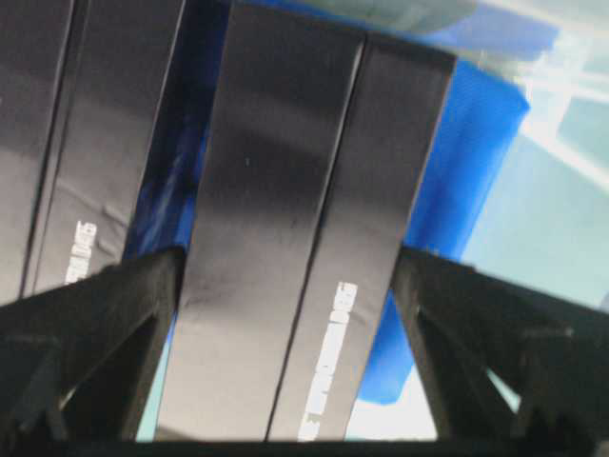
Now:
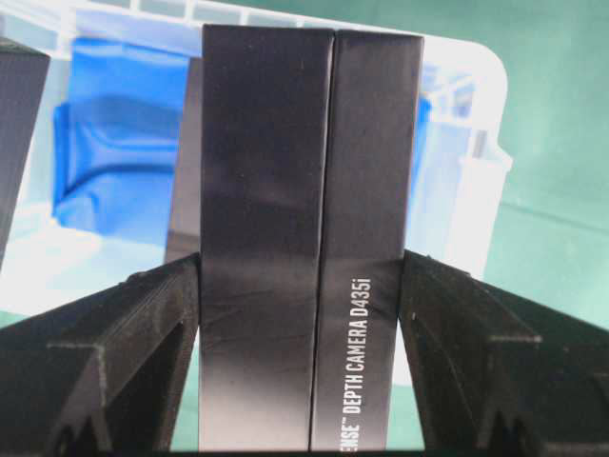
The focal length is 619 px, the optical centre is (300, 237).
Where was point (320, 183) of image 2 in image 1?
moved
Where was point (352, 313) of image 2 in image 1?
moved
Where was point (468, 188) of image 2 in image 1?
out of view
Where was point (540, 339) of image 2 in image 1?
on the gripper
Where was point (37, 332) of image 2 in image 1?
on the gripper
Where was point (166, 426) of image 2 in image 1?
on the gripper
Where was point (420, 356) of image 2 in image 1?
on the gripper
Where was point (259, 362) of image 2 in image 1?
out of view
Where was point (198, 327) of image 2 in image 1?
on the gripper
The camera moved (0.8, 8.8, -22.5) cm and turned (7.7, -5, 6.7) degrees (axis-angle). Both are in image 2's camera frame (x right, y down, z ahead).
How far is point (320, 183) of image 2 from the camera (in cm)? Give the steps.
Same point in image 1: it moved, so can't triangulate
Depth by eye ≈ 14.0 cm
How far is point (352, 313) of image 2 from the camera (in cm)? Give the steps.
Same point in image 1: it moved, so can't triangulate
Depth by eye ≈ 15.1 cm
